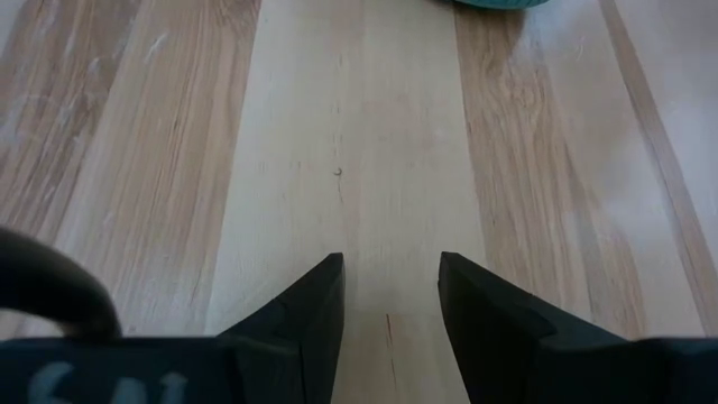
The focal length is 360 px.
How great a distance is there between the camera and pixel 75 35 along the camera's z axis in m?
0.13

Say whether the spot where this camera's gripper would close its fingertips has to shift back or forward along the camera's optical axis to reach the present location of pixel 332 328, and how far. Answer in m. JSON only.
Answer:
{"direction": "back", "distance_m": 0.027}

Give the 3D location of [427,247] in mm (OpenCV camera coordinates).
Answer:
(24, 15, 133)

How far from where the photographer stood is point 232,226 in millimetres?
122

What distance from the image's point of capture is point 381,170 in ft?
0.46

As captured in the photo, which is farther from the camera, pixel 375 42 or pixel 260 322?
pixel 375 42

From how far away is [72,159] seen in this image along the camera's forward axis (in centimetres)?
11.7

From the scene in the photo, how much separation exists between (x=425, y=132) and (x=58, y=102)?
133 millimetres

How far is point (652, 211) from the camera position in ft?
0.51

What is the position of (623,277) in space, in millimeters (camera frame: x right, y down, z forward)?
(103, 28, 141)

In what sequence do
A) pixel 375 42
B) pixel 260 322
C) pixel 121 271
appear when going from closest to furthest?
pixel 260 322, pixel 121 271, pixel 375 42

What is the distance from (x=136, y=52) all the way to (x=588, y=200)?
7.46 inches

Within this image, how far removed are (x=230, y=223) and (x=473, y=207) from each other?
0.09m

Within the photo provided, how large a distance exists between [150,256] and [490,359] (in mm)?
102

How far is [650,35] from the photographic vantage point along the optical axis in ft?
0.66

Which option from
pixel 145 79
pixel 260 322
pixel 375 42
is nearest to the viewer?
pixel 260 322

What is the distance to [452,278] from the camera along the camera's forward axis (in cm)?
9.1

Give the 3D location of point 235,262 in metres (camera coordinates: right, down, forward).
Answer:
(-0.041, 0.019, 0.118)

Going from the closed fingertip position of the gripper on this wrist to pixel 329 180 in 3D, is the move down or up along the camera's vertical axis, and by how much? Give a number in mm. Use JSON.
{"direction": "up", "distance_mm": 28}

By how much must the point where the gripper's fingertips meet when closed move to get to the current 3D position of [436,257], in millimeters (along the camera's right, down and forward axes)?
(17, 0, 23)

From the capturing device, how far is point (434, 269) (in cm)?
13.0

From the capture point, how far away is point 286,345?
57 mm

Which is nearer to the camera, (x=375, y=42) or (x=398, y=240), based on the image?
(x=398, y=240)

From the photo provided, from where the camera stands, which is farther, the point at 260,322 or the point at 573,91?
the point at 573,91

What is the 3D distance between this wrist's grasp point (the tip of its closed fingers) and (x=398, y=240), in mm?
23

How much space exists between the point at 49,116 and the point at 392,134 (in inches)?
4.71

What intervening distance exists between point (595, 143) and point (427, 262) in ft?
0.33
